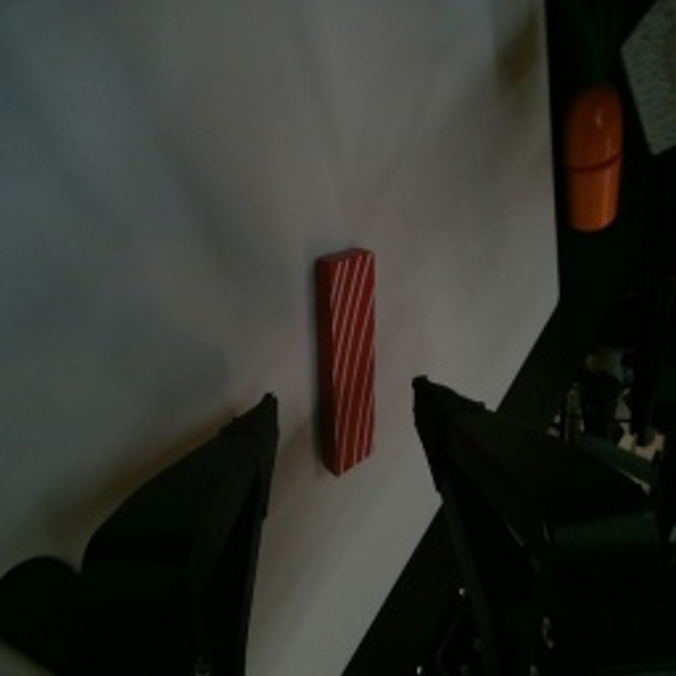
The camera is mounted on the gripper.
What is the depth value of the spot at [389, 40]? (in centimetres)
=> About 17.2 cm from the camera.
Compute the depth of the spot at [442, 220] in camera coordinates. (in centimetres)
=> The spot at [442, 220] sits about 21.8 cm away.
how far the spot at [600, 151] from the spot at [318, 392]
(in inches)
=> Just about 9.3 in.
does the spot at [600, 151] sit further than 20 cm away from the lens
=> Yes
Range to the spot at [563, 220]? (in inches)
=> It's roughly 12.5 in from the lens.
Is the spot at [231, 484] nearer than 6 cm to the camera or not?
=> No
